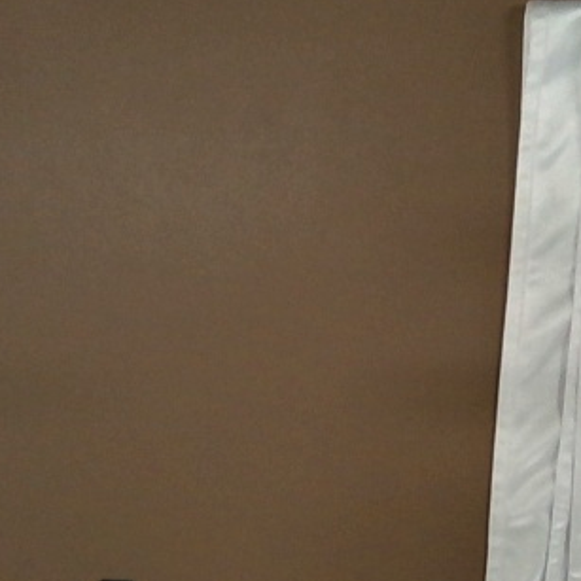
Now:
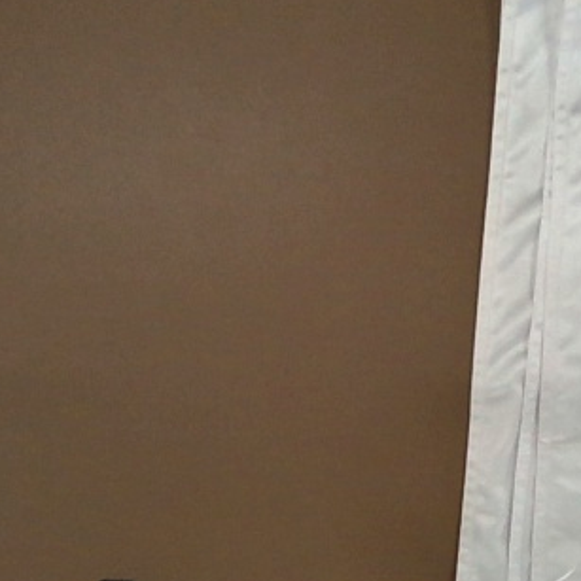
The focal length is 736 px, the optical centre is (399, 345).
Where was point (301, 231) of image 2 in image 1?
[287, 338]
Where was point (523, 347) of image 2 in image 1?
[550, 470]
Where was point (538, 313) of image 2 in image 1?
[568, 431]
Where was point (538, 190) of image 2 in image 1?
[568, 287]
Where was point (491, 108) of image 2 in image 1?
[511, 192]
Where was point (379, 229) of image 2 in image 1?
[379, 335]
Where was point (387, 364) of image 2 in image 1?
[390, 490]
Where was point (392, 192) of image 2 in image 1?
[394, 291]
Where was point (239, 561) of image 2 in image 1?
out of view
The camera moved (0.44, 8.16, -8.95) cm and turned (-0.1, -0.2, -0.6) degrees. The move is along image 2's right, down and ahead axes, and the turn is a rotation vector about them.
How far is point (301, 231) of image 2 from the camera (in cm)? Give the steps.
In image 1: (287, 338)
Lens distortion: small
Without the rotation = (287, 338) rotated by (0.1, 0.2, 0.6) degrees = (290, 336)
Parallax in y = 336 - 231 = 105 px
Pixels from centre = 336 - 345 = -9 px
Depth = (focal length * move down - pixels from centre * move ahead) / parallax = (736 * 8.16 - (-9) * (-8.95)) / 105 = (6005.76 - 80.55) / 105 = 5925.21 / 105 = 56.4 cm
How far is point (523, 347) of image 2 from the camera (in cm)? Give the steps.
In image 1: (550, 470)
Lens distortion: small
Without the rotation = (550, 470) rotated by (0.1, 0.2, 0.6) degrees = (551, 470)
Parallax in y = 470 - 347 = 123 px
Pixels from centre = 470 - 345 = 125 px
Depth = (focal length * move down - pixels from centre * move ahead) / parallax = (736 * 8.16 - 125 * (-8.95)) / 123 = (6005.76 - (-1118.75)) / 123 = 7124.51 / 123 = 57.9 cm
